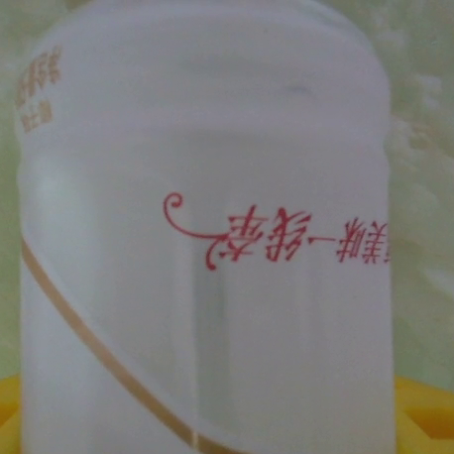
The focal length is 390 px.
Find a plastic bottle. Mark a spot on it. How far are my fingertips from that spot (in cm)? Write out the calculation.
Where the fingertips would meet: pixel (210, 359), depth ~ 9.5 cm
Plastic bottle: pixel (206, 229), depth ~ 5.9 cm
Forward = object depth - fingertip depth = 5.9 - 9.5 = -3.6 cm
Right of the fingertips ~ -0.1 cm
Down from the fingertips ~ -3.1 cm
Total distance = sqrt(forward**2 + right**2 + down**2) = sqrt((-3.6)**2 + (-0.1)**2 + (-3.1)**2) = 4.8 cm
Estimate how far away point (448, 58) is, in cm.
13.5
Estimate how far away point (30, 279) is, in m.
0.06
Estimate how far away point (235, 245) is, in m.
0.06
